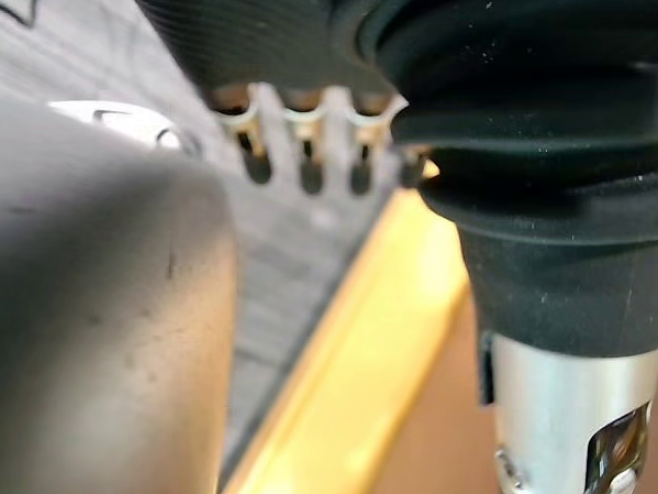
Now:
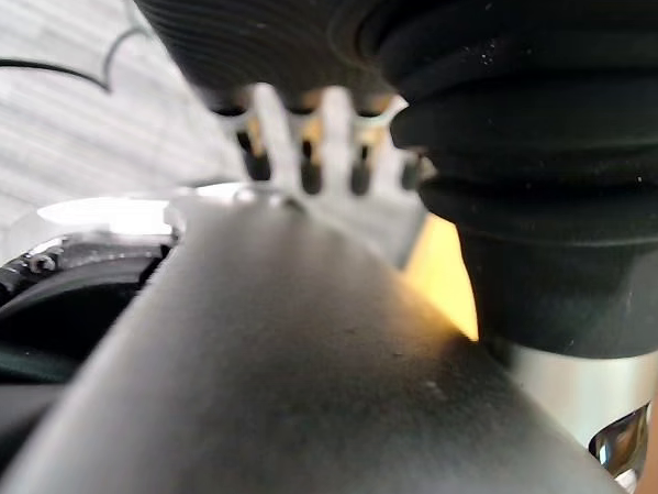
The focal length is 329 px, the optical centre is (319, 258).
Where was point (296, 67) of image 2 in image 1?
on the gripper
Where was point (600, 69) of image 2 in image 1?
on the gripper
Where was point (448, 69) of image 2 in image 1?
on the gripper
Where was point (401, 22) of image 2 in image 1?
on the gripper
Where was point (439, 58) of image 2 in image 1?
on the gripper
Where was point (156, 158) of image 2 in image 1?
[102, 99]
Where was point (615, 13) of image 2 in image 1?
on the gripper
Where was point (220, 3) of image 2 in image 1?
on the gripper
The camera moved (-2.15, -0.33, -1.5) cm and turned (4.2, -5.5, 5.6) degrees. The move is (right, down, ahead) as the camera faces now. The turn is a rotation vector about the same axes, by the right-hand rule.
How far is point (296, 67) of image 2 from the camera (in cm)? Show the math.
Match in image 1: it moves with the camera, so can't triangulate
Depth: about 8.9 cm
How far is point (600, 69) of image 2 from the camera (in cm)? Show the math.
Match in image 1: it moves with the camera, so can't triangulate
Depth: about 4.5 cm
